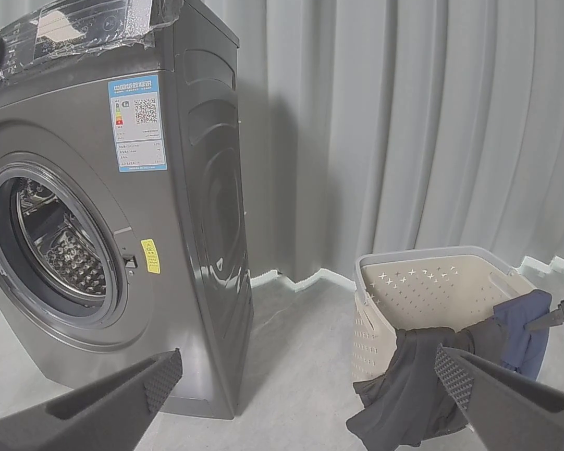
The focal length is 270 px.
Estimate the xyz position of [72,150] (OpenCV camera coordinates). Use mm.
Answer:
(-282, -97, 304)

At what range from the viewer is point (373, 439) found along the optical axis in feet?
1.323

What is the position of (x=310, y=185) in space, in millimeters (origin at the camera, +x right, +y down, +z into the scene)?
(96, -135, 895)

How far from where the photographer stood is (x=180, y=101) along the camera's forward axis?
0.307 meters

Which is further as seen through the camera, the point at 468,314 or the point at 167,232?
the point at 468,314

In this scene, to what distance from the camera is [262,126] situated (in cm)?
85.0

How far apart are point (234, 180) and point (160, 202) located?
295 mm

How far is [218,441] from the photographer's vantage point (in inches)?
20.58

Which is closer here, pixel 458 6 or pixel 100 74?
pixel 100 74

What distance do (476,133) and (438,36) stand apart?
1.152 feet

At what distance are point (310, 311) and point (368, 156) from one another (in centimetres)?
56.3

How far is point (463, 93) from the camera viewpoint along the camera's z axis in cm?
73.9

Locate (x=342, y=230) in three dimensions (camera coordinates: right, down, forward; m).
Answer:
(0.224, 0.018, 0.993)

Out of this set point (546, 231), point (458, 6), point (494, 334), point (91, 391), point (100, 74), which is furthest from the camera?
point (546, 231)

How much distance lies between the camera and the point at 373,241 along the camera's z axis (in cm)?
103.7

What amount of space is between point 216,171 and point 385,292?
1.572 ft

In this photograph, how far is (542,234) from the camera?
955 mm

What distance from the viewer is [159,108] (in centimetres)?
27.7

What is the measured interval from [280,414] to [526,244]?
1228 mm

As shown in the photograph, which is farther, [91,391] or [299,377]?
[299,377]

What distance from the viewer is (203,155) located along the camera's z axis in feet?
1.315

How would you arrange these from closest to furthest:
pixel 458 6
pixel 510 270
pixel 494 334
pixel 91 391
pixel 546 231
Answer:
1. pixel 91 391
2. pixel 494 334
3. pixel 510 270
4. pixel 458 6
5. pixel 546 231

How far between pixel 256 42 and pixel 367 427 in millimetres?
1017
